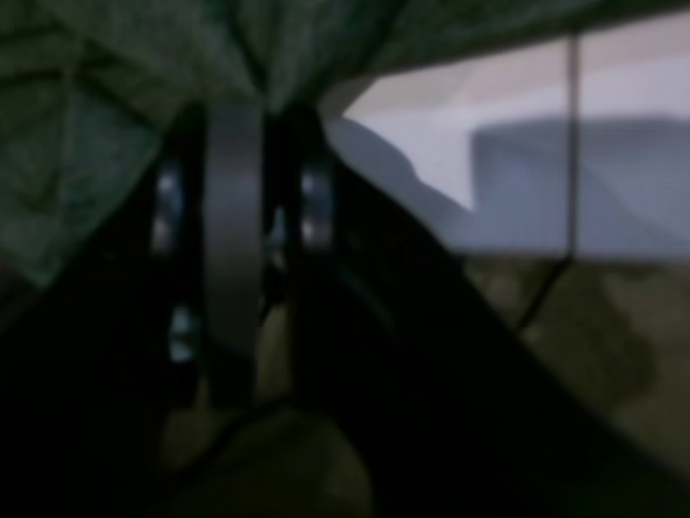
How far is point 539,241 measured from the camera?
12.1cm

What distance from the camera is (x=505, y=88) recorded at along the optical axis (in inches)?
4.35

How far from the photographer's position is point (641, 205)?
0.376 ft

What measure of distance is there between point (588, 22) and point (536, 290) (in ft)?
0.147

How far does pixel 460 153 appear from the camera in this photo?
117 millimetres

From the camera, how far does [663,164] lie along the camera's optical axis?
4.37 inches

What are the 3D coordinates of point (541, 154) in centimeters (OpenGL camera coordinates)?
(3.1, 1.7, -11.5)

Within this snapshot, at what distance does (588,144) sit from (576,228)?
0.014m

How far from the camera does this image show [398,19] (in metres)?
0.105

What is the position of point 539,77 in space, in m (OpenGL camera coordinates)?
(0.029, 0.028, -0.109)

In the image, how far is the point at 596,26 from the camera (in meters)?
0.101

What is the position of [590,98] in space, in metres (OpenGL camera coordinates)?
(0.037, 0.025, -0.110)

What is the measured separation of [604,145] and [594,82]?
0.033ft

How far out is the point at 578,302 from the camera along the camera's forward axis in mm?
124

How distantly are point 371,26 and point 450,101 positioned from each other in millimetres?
18

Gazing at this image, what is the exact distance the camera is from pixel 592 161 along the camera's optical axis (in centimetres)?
11.3
